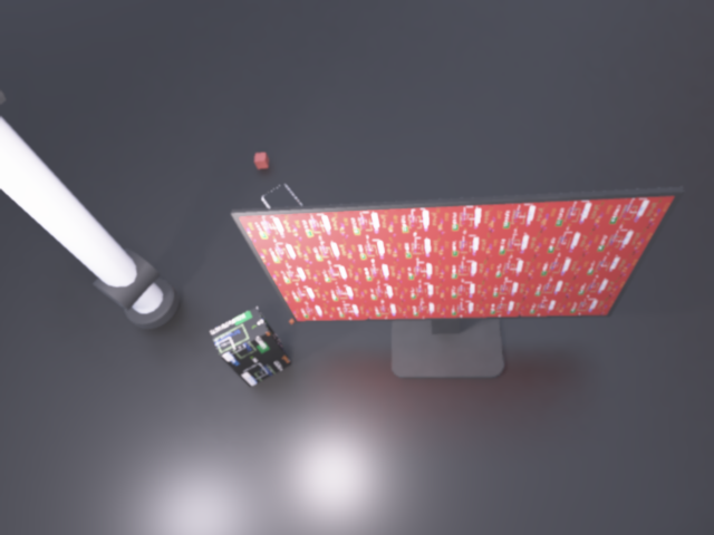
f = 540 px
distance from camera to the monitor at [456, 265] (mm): 845
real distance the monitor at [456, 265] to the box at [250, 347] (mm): 409
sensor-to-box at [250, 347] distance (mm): 991
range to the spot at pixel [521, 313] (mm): 980
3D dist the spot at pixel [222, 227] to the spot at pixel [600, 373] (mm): 904
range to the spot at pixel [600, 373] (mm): 1023
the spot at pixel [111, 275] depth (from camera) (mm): 1053
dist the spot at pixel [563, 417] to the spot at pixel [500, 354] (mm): 158
